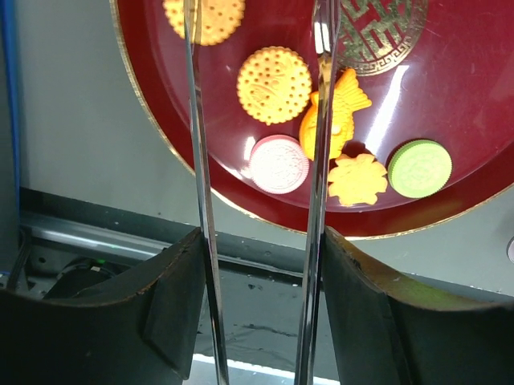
Q: Is the pink round seen at (279, 162)'s center x pixel coordinate greater than the green round seen at (420, 166)'s?
1: yes
2: no
A: 2: no
Q: Which is horizontally closer to the image's left edge, the pink round seen at (279, 162) or the green round seen at (420, 166)?
1: the green round
2: the pink round
A: 2: the pink round
